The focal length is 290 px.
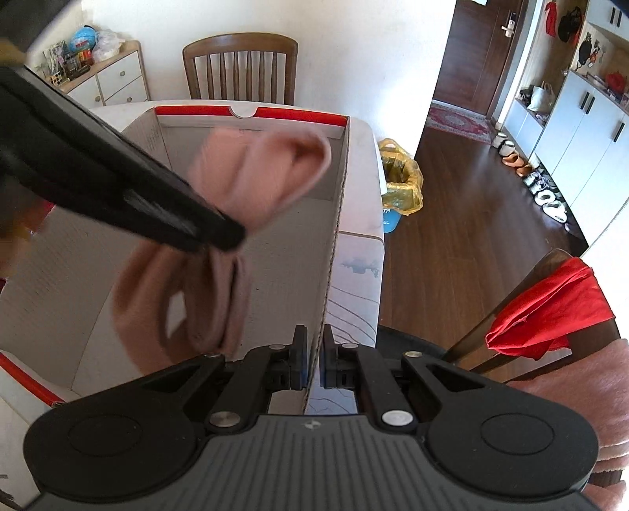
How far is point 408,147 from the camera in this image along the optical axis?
1.193 m

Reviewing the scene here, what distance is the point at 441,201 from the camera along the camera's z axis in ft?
4.778

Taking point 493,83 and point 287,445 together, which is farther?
point 493,83

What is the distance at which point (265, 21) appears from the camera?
0.819m

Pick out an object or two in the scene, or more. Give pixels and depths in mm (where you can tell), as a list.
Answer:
- yellow-bagged bin (401, 181)
- wooden chair (240, 43): 824 mm
- white table (362, 252)
- red cloth (550, 311): 287 mm

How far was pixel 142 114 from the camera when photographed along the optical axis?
230mm

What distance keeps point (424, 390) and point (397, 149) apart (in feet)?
4.142

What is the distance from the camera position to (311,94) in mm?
1068

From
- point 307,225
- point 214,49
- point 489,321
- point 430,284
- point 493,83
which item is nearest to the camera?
point 307,225

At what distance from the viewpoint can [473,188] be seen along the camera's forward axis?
157.5 centimetres

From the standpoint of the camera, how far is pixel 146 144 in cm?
24.8

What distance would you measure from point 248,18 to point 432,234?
123.7cm

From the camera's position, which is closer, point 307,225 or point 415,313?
point 307,225

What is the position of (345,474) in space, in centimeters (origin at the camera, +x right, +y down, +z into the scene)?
(0.6, 3.5, 4.0)

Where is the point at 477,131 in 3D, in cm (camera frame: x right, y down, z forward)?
(141.9, -112.1, 205.9)

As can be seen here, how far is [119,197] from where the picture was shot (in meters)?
0.081

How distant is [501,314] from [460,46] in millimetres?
2647

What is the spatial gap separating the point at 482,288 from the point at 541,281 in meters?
0.940
